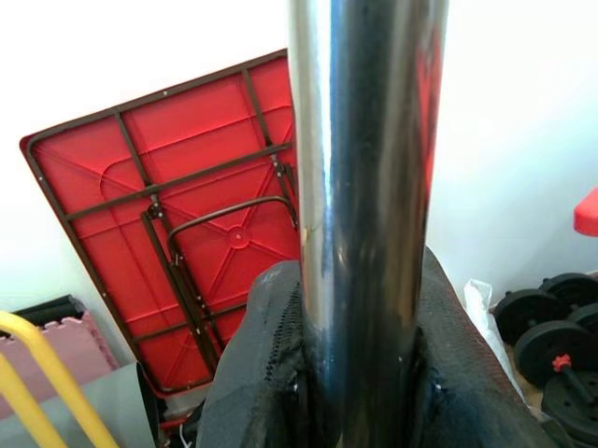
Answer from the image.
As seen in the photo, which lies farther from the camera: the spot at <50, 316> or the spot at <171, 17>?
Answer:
the spot at <50, 316>
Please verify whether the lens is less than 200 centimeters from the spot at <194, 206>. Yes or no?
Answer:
yes
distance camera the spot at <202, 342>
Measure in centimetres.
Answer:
110.9 centimeters
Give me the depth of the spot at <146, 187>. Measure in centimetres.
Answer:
103.0 centimeters
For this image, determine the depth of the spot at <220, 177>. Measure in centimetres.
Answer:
104.8 centimeters
